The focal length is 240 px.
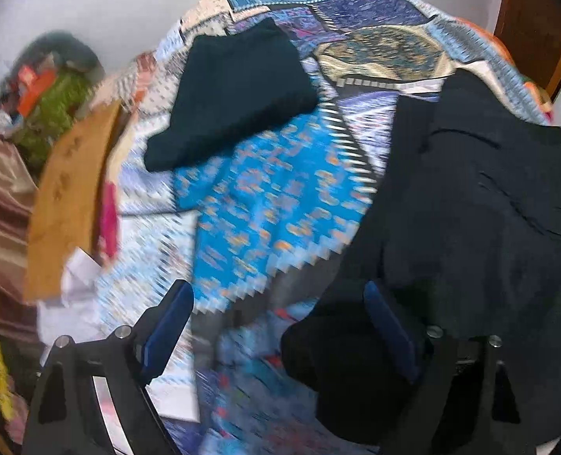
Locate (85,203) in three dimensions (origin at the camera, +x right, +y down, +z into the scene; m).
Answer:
(-0.379, -0.043, 0.353)

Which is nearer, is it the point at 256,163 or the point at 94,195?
the point at 256,163

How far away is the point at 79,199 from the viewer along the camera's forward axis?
361mm

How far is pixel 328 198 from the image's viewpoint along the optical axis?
17.4cm

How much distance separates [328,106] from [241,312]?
0.207 meters

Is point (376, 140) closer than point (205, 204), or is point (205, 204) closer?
point (376, 140)

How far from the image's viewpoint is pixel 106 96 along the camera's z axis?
564 mm

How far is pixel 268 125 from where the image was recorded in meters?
0.265

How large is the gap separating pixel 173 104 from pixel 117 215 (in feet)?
0.646

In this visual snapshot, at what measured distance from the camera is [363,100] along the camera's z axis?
20.3 centimetres

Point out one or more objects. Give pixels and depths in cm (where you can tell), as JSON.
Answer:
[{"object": "separate folded dark garment", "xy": [238, 95], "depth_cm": 27.8}, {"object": "pants", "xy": [484, 215]}]

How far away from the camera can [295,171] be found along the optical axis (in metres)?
0.205

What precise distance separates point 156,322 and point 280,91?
0.854 feet

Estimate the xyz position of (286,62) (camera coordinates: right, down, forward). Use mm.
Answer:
(9, -220, 267)

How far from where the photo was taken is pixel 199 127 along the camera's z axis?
28.2 cm

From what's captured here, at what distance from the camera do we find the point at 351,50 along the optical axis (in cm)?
25.7

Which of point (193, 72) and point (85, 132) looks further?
point (85, 132)

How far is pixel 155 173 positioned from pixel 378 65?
32.5 centimetres
